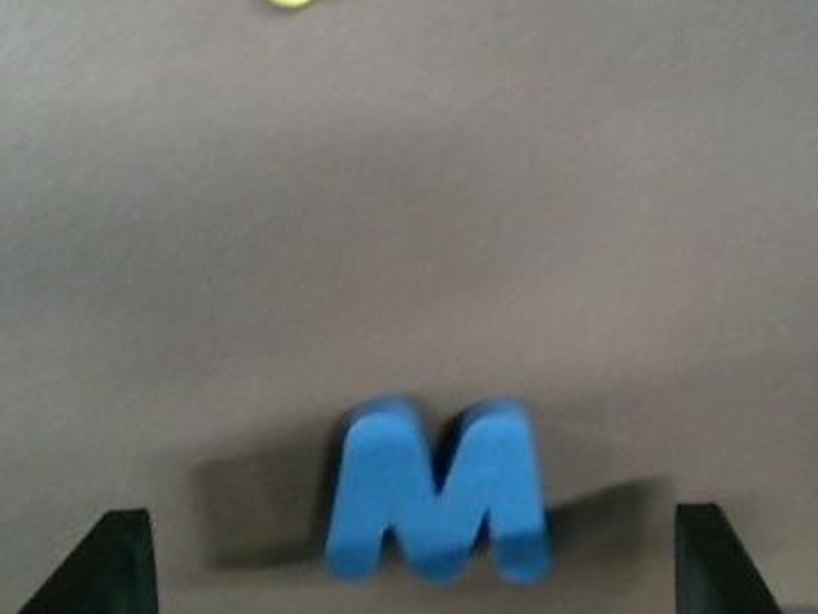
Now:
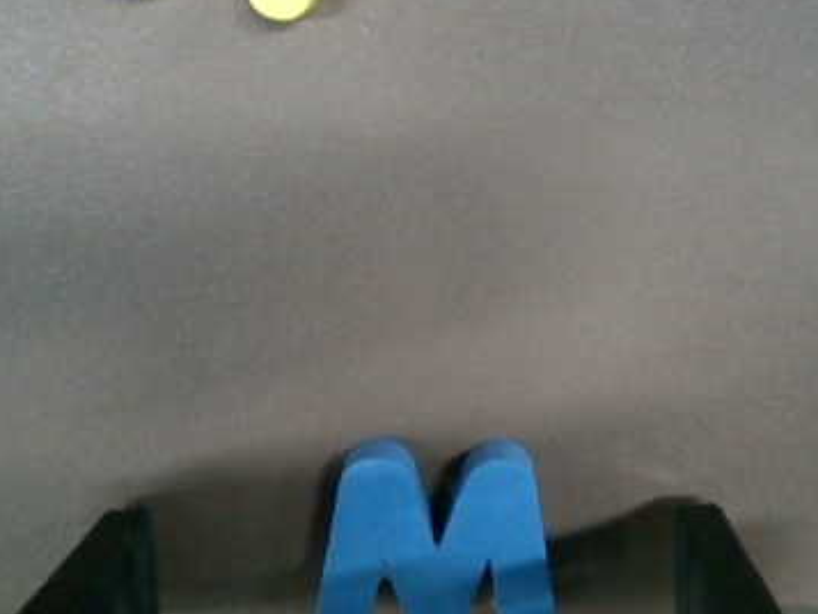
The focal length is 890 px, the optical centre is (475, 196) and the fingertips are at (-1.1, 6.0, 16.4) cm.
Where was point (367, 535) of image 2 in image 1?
[373, 486]
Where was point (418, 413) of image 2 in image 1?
[420, 373]
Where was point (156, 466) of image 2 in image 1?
[174, 423]
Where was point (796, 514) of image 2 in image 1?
[775, 469]
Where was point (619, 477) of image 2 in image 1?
[609, 433]
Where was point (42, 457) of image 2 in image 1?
[64, 417]
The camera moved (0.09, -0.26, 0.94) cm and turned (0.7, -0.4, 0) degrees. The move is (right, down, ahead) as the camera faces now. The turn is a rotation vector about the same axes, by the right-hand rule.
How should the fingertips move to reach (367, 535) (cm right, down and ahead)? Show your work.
In image 1: (373, 486)
Lens distortion: small
Without the rotation = (373, 486) rotated by (-0.7, 0.4, 0) degrees = (379, 498)
Disparity in y = 498 - 535 = -37 px
Pixels from centre = 498 - 196 = 302 px
Depth = (focal length * move down - pixels from centre * move ahead) / disparity = (890 * (-0.26) - 302 * 0.94) / (-37) = (-231.4 - 283.88) / (-37) = -515.28 / (-37) = 13.9 cm
Right of the camera = (x - centre x) * depth / focal length = (367 - 475) * 13.9 / 890 = -1.7 cm
Down from the camera = (y - centre y) * depth / focal length = (535 - 196) * 13.9 / 890 = 5.3 cm
Offset = (right, down, depth) - fingertips = (-1.7, 5.3, 13.9) - (-1.1, 6.0, 16.4) = (-0.6, -0.7, -2.5) cm
Between the fingers? yes
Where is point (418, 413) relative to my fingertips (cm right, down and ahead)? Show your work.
In image 1: (420, 373)
Lens distortion: small
Without the rotation = (420, 373) rotated by (-0.7, 0.4, 0) degrees = (426, 384)
Disparity in y = 384 - 413 = -29 px
Pixels from centre = 384 - 196 = 188 px
Depth = (focal length * move down - pixels from centre * move ahead) / disparity = (890 * (-0.26) - 188 * 0.94) / (-29) = (-231.4 - 176.72) / (-29) = -408.12 / (-29) = 14.1 cm
Right of the camera = (x - centre x) * depth / focal length = (418 - 475) * 14.1 / 890 = -0.9 cm
Down from the camera = (y - centre y) * depth / focal length = (413 - 196) * 14.1 / 890 = 3.4 cm
Offset = (right, down, depth) - fingertips = (-0.9, 3.4, 14.1) - (-1.1, 6.0, 16.4) = (0.2, -2.6, -2.3) cm
Between the fingers? no
